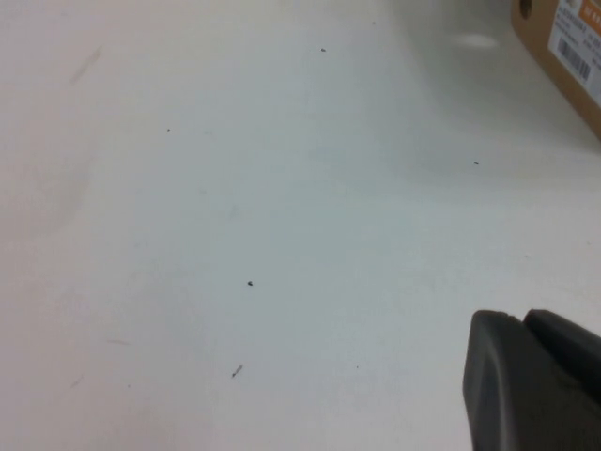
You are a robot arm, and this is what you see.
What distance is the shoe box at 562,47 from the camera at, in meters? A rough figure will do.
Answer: 0.41 m
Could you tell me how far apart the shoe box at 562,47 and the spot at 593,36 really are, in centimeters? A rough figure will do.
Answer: 4 cm
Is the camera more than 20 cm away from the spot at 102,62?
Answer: Yes
